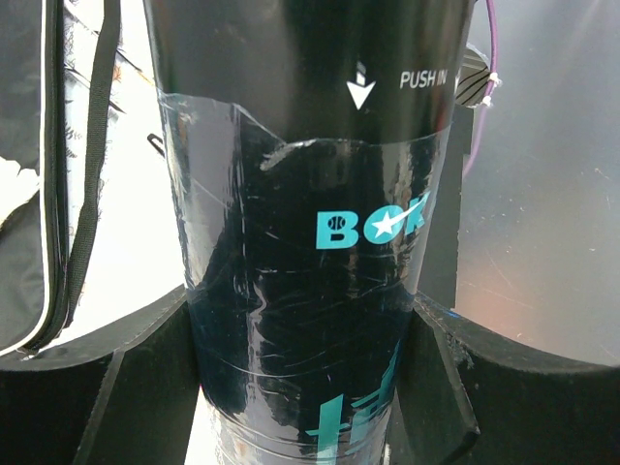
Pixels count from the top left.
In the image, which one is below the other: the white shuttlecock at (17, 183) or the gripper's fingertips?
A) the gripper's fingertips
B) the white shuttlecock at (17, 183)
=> A
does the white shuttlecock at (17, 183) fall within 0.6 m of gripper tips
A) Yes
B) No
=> A
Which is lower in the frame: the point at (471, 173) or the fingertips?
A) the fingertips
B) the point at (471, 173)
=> A
